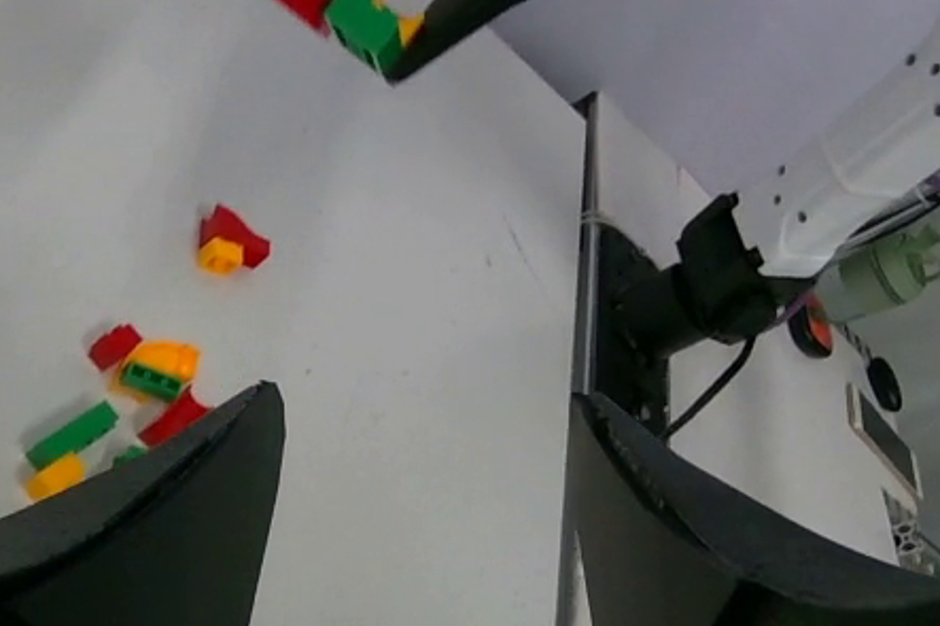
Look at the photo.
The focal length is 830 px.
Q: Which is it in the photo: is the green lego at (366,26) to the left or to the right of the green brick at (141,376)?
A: right
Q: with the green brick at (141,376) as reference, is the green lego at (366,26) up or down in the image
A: up
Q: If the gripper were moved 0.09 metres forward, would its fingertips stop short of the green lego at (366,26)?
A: yes
